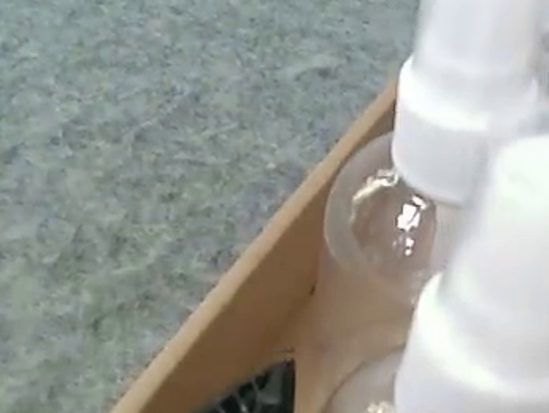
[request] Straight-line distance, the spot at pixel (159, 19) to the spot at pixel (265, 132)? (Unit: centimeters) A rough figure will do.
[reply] 9 centimetres
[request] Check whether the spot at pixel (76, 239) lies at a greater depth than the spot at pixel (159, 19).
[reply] No
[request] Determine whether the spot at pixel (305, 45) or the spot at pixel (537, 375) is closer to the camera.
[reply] The spot at pixel (537, 375)
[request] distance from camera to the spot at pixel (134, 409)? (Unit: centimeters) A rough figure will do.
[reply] 17 centimetres
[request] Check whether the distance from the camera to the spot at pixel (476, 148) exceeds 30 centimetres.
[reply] No
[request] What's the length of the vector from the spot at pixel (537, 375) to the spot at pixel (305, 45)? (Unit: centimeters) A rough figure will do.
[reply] 29 centimetres
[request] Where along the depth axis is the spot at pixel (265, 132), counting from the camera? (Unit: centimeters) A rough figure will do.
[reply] 32 centimetres
